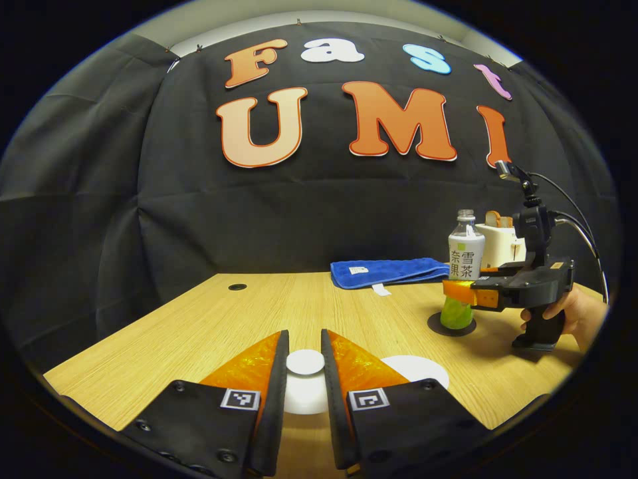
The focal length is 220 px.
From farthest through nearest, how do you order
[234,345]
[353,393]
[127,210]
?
1. [127,210]
2. [234,345]
3. [353,393]

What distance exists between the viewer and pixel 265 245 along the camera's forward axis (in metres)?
0.673

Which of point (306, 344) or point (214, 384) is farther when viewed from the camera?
point (306, 344)

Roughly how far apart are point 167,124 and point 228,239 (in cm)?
55.4

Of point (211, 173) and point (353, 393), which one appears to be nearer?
point (353, 393)

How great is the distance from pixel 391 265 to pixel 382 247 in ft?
0.246

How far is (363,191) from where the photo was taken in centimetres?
60.8

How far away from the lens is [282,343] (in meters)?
0.123

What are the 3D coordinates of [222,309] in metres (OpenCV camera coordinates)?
(-0.223, 0.184, 0.434)

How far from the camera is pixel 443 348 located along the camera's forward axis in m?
0.248

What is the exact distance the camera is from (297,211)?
64.2 cm

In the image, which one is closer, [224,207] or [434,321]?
[434,321]

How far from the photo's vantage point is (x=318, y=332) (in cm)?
34.9

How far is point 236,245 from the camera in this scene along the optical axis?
0.665 m

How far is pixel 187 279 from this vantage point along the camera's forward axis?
2.145ft

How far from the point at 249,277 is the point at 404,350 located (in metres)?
0.540

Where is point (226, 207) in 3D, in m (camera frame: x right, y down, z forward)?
(-0.296, -0.119, 0.629)

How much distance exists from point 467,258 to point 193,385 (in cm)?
35.3

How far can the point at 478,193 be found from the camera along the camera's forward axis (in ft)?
1.842

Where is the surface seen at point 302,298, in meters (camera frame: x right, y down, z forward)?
(-0.041, 0.167, 0.513)

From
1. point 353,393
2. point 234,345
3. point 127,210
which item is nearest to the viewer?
point 353,393

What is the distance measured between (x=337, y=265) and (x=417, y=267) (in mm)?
250

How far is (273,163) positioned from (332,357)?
0.621 metres
